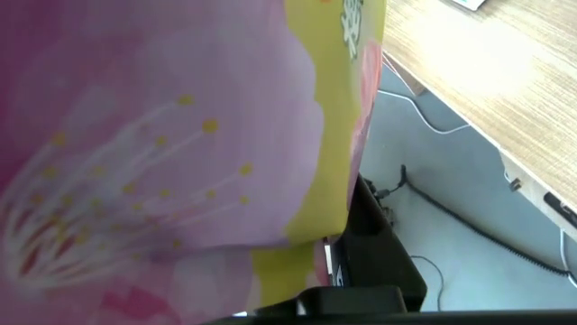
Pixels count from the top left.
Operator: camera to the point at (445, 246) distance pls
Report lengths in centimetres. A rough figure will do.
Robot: About 106 centimetres from the camera.
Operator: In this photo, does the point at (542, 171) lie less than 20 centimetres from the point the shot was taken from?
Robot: No.
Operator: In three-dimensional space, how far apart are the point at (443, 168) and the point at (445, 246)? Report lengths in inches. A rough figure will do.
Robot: Close to 11 inches.
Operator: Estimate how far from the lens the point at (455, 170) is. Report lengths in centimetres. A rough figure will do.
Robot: I'd say 110 centimetres.
